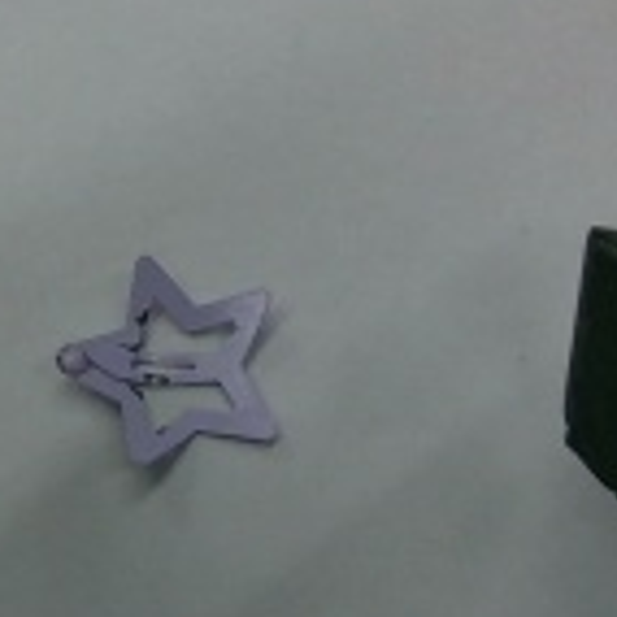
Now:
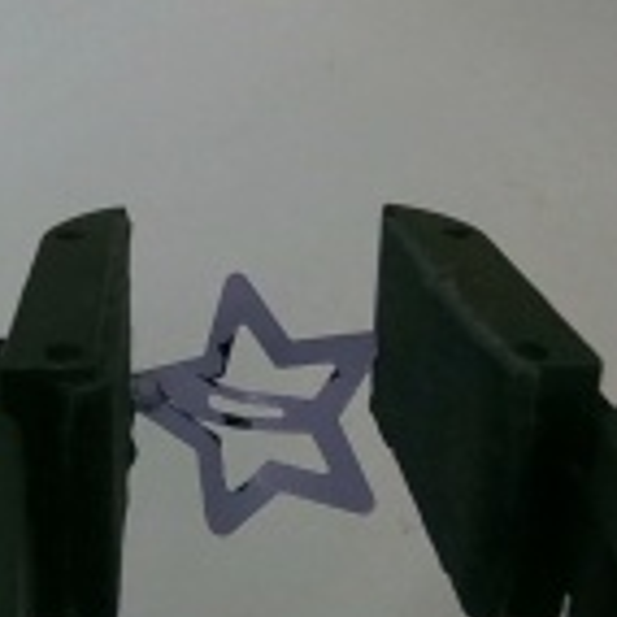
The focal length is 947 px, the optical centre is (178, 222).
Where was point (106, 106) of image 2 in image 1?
out of view
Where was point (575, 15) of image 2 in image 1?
out of view
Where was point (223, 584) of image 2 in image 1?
out of view
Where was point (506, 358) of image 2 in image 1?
on the gripper
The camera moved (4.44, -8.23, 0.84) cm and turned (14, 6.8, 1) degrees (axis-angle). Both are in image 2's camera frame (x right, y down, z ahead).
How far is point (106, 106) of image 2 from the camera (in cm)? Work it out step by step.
In image 1: out of view, so can't triangulate
Depth ≈ 29.2 cm
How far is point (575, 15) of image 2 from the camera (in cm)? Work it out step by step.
In image 1: out of view, so can't triangulate
Depth ≈ 31.0 cm
